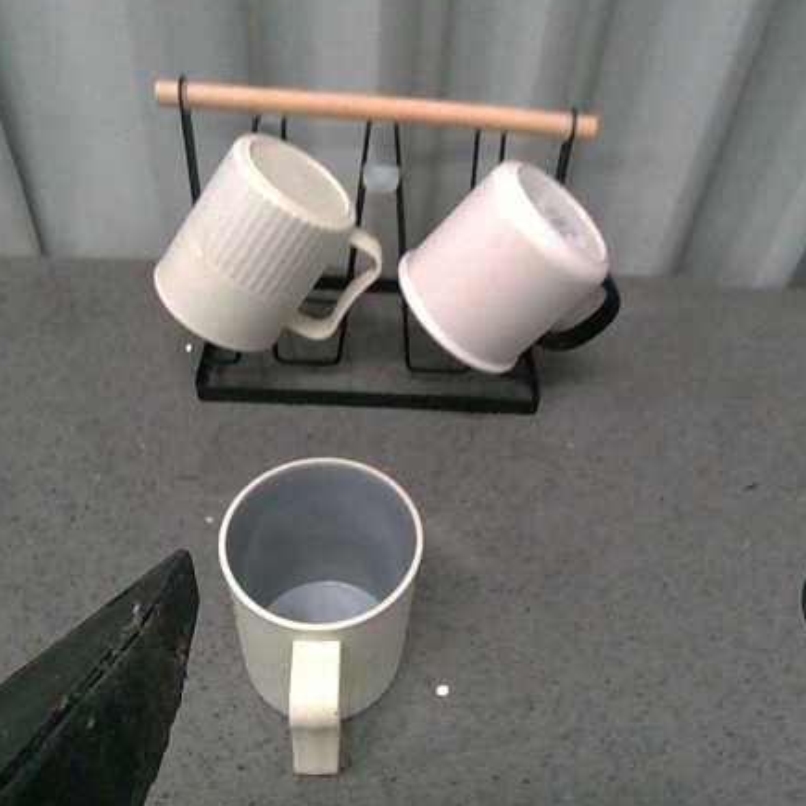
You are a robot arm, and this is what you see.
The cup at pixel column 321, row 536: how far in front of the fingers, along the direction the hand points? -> About 0.203m.
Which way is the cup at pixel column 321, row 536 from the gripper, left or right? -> Left.
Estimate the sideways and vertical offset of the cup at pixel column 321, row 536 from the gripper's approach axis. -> Left 0.060m, down 0.165m.
